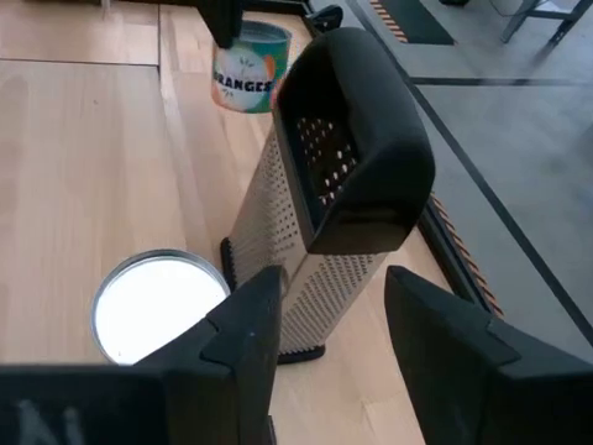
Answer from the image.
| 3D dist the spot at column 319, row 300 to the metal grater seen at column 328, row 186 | 8.7 cm |
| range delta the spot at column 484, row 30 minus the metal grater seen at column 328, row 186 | 272.6 cm |
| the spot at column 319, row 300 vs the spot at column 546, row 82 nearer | the spot at column 319, row 300 |
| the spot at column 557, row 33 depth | 298.1 cm |
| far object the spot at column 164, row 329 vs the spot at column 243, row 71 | the spot at column 243, row 71 |
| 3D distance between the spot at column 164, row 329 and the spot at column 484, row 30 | 341.4 cm |
